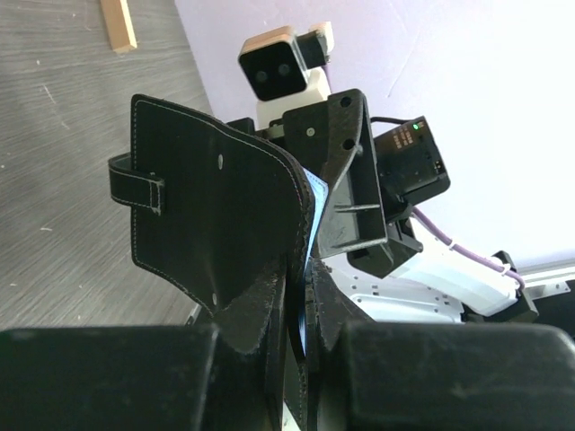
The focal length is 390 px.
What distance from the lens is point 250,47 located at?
0.876 ft

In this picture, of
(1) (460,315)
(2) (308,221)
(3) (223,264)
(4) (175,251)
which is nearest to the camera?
(2) (308,221)

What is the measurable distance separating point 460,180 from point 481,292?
328mm

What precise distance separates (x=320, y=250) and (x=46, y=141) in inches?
9.69

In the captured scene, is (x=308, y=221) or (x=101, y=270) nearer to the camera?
(x=308, y=221)

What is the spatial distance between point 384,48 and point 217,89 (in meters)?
0.29

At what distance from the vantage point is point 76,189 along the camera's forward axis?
0.33 metres

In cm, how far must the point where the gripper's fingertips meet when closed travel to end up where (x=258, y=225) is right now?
2.3

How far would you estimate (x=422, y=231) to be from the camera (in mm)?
406

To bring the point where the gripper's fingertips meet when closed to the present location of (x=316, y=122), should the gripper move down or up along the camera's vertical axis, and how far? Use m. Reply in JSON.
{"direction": "up", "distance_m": 0.081}

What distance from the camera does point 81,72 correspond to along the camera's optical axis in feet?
1.19

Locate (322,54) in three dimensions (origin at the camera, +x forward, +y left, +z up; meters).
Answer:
(0.277, -0.026, 0.115)

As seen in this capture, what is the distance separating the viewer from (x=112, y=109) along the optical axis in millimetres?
400

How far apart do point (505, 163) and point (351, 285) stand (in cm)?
42.8

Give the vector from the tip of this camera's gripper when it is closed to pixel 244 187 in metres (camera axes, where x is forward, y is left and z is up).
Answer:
(0.012, 0.020, 0.031)

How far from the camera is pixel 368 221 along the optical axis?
0.24 m

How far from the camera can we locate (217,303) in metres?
0.19

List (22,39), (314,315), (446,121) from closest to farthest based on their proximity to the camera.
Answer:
(314,315) → (22,39) → (446,121)

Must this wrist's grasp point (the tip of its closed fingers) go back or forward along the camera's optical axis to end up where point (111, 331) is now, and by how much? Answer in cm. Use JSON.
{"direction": "back", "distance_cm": 11.4}

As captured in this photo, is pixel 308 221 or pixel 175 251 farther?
pixel 175 251

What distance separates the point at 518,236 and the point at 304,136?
675mm

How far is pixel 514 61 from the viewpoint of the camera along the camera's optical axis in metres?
0.63

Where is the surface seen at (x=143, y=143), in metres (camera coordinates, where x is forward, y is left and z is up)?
(0.199, 0.073, 0.037)

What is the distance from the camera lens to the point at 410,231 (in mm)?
389

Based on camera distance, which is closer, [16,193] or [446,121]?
[16,193]

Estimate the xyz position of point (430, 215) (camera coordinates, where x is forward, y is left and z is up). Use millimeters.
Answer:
(749, -281, -1)

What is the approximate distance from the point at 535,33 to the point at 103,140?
0.66m
